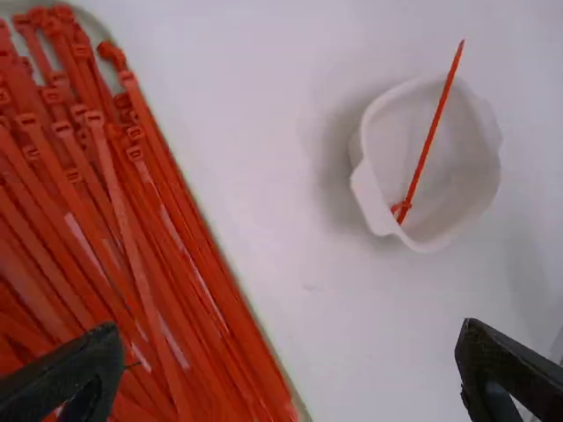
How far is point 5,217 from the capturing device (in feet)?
0.55

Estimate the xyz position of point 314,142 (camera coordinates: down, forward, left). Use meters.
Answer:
(-0.062, 0.298, -0.022)

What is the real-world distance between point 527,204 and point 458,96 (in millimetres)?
228

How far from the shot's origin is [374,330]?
30.9cm

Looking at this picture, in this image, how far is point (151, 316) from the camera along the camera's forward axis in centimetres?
20.2

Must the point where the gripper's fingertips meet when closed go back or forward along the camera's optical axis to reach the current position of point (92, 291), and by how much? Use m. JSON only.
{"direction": "forward", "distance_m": 0.092}

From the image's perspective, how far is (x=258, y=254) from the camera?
0.26 meters

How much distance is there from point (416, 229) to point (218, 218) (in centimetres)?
20.2

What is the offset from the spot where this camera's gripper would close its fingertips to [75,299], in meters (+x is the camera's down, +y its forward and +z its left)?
(0.011, 0.087, 0.114)

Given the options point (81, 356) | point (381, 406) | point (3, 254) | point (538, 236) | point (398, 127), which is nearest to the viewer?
point (81, 356)

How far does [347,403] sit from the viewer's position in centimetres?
28.5

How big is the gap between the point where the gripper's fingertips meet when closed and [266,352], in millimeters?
164

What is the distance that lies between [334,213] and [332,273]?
52mm

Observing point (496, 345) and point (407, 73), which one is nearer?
point (496, 345)

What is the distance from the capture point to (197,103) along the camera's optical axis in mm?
246

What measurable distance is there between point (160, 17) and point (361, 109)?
0.19 meters

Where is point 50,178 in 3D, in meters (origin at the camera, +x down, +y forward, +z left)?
(-0.019, 0.181, 0.127)

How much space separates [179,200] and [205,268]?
0.157ft

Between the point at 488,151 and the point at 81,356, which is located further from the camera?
the point at 488,151

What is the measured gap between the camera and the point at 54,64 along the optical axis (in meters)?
0.20

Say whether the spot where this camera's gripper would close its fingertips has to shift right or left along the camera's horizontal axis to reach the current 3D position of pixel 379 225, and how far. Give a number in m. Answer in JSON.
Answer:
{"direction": "right", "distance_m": 0.070}

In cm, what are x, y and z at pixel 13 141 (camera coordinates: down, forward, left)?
(-3.7, 17.3, 14.0)

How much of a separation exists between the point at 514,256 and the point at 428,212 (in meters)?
0.18

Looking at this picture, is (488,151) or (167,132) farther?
(488,151)

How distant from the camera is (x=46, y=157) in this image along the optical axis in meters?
0.18

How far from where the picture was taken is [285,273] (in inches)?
10.54

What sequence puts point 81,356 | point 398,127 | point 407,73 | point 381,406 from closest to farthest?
point 81,356 < point 381,406 < point 398,127 < point 407,73
